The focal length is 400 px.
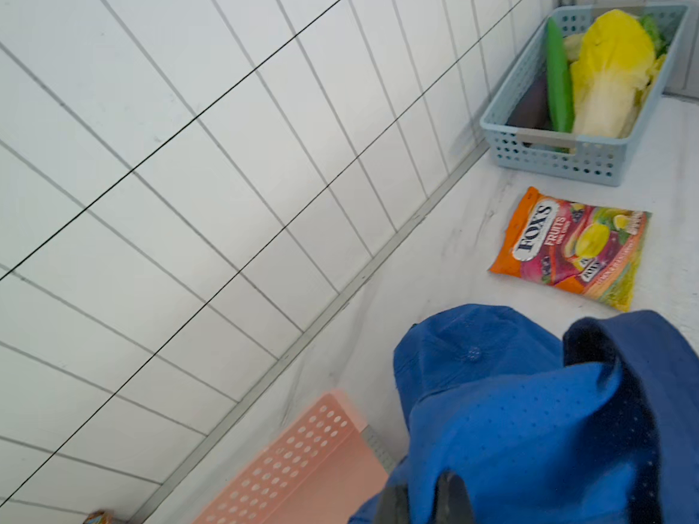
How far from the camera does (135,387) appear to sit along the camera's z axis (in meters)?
0.475

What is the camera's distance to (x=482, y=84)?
0.650 m

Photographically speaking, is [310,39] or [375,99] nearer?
[310,39]

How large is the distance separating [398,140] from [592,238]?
29.6cm

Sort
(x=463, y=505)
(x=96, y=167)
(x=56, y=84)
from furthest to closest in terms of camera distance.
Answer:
(x=96, y=167) → (x=56, y=84) → (x=463, y=505)

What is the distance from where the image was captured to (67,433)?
0.446 meters

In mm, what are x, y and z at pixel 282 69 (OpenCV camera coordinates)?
(-67, -194, 452)

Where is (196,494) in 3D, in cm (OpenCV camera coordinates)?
(-18.2, 26.7, 51.4)

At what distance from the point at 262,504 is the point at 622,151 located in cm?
56.0

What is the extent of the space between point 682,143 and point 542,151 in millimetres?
181

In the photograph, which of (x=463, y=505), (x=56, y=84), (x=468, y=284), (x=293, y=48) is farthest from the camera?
(x=468, y=284)

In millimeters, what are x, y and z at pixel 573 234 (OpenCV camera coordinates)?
(274, -31, 458)

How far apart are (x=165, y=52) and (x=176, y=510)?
47.6cm

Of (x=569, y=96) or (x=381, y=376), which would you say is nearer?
(x=381, y=376)

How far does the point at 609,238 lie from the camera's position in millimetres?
435

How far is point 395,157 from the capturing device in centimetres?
60.5

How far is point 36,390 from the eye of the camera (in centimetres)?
41.3

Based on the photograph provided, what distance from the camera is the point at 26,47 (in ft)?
1.069

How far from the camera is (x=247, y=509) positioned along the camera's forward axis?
428mm

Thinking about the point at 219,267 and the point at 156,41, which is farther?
the point at 219,267

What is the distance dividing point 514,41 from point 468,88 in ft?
0.401

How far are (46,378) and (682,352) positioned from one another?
0.492 metres

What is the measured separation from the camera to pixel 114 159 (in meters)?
0.385
